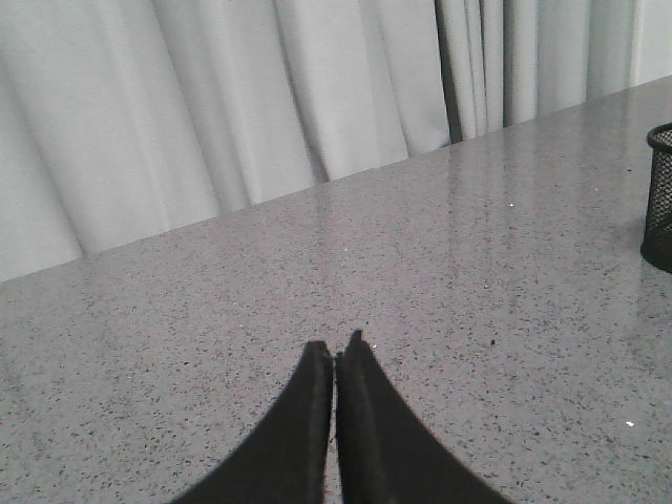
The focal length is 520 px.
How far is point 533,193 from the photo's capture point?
0.568 metres

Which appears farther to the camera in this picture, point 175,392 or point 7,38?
point 7,38

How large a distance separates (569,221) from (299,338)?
28.6 cm

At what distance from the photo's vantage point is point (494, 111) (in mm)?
795

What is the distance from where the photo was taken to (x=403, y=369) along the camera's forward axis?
340 millimetres

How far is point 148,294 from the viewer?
0.491 meters

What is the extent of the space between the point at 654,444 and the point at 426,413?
0.375ft

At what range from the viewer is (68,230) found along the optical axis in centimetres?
58.5

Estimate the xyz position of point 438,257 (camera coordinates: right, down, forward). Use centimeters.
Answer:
(9.2, 2.4, 46.9)

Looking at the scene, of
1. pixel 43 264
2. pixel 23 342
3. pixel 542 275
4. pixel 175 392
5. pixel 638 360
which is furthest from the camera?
pixel 43 264

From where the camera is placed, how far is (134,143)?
579mm

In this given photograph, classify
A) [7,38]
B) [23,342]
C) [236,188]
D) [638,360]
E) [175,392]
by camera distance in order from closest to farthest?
[638,360]
[175,392]
[23,342]
[7,38]
[236,188]

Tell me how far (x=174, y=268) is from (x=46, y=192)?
0.544 ft

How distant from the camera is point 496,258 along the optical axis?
1.481 ft

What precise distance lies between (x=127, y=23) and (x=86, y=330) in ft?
1.001

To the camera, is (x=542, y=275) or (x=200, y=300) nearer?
(x=542, y=275)

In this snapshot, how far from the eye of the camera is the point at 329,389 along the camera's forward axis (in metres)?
0.091

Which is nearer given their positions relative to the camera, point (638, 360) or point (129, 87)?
point (638, 360)

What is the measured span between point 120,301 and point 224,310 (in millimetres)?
113

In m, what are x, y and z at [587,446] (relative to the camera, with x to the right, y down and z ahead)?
(0.127, 0.109, 0.266)

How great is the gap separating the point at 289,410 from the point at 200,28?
584mm

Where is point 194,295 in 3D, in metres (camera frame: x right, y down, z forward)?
(-0.129, 0.059, 0.474)

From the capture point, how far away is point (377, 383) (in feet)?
0.301
